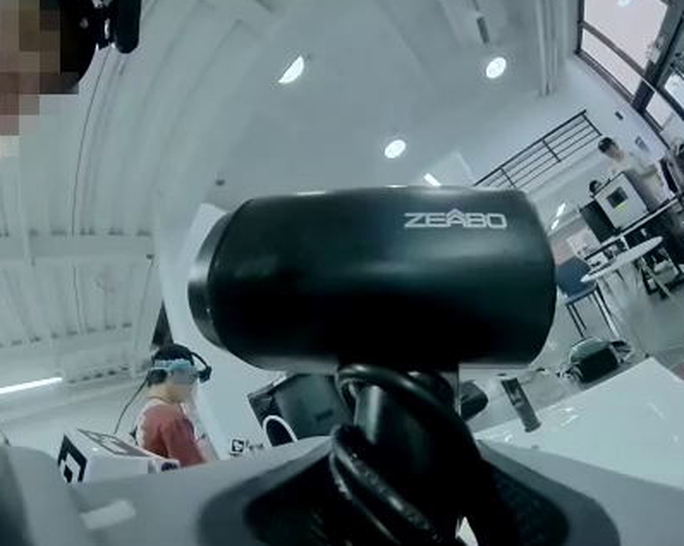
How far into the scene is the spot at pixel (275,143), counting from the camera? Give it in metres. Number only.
4.82
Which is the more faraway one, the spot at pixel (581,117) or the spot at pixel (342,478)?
spot at pixel (581,117)
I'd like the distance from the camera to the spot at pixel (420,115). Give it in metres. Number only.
4.95
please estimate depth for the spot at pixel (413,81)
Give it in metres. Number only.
4.34
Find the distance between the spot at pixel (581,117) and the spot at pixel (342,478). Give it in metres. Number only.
6.96
